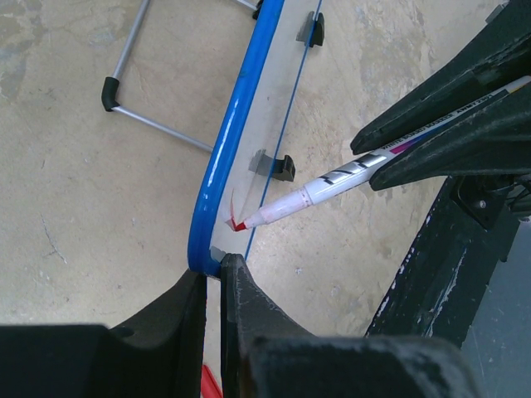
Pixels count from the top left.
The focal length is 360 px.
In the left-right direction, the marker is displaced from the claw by 52 mm to the right.
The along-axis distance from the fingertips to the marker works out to 20 mm.
